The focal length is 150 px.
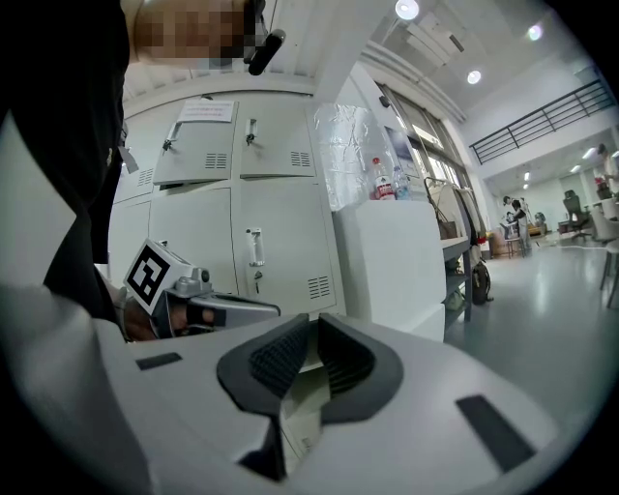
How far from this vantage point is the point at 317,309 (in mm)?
428

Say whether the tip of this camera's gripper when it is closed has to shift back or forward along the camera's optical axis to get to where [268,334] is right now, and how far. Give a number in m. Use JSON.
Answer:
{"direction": "back", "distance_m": 0.032}

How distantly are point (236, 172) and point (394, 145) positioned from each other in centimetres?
168.7

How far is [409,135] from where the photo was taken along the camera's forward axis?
190.7 centimetres

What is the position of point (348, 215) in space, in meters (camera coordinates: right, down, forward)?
(0.123, -0.098, 0.471)

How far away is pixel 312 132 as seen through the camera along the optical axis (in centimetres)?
51.3

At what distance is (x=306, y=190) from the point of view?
46.6 centimetres

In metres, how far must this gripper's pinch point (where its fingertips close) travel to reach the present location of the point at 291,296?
0.323

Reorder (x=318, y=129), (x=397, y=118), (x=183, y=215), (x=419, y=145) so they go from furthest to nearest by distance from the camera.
1. (x=419, y=145)
2. (x=397, y=118)
3. (x=318, y=129)
4. (x=183, y=215)

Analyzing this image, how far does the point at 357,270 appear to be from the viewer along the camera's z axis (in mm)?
452

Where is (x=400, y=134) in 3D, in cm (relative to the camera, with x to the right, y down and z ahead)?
(111.9, -137.8, 140.5)

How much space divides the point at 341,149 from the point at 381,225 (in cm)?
40.8

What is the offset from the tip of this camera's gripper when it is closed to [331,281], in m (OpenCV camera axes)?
(0.069, 0.065, 0.346)

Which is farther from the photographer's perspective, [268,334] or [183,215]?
[183,215]

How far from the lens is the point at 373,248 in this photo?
442mm

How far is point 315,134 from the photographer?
1.693 ft

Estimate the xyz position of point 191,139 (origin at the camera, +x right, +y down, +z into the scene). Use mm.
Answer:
(-414, -361, 350)

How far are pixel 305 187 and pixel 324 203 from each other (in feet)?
0.279

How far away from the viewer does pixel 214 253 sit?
1.208 ft

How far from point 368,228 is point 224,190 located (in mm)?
465

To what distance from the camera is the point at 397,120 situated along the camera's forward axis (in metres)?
1.489

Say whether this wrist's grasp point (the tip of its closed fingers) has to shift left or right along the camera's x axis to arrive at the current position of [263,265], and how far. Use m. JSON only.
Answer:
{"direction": "left", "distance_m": 0.129}

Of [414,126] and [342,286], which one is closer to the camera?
[342,286]

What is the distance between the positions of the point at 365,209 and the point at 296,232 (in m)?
0.233

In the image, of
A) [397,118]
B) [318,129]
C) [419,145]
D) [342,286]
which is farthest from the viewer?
[419,145]

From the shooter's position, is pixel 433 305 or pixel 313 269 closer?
pixel 313 269

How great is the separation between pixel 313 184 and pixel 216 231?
34.5 cm
